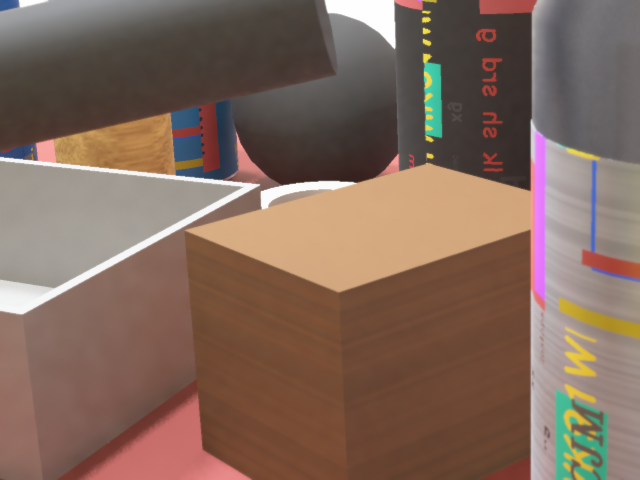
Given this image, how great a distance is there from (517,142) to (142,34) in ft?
0.68

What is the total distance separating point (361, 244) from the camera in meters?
0.30

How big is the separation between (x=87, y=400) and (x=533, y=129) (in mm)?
155

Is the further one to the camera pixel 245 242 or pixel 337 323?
pixel 245 242

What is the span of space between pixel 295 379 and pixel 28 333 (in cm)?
6.1

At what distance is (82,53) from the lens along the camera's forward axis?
0.709ft

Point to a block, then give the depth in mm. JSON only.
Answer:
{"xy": [367, 331], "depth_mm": 279}

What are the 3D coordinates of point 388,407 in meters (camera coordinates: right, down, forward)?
(0.014, 0.034, 0.287)

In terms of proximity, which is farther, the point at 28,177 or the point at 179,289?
the point at 28,177

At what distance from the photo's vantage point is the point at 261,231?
310mm

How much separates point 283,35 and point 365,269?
0.264ft

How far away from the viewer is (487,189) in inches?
13.05

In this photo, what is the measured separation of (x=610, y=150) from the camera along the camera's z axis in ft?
0.62

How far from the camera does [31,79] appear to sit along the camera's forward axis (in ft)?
0.71

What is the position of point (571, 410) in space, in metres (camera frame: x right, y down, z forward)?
(0.037, 0.025, 0.209)

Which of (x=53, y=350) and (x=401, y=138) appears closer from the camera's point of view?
(x=53, y=350)

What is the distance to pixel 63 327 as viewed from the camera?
1.036ft

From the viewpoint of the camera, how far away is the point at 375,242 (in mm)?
299
